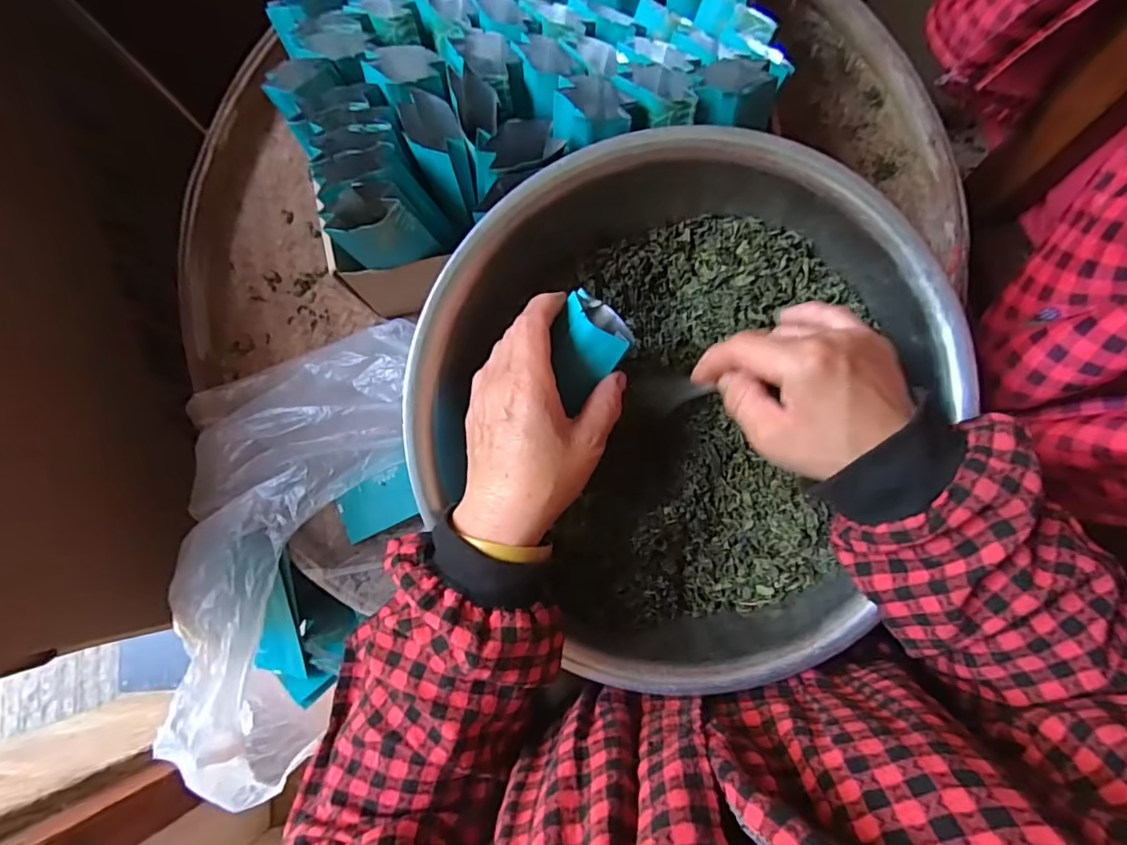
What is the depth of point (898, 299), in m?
0.302
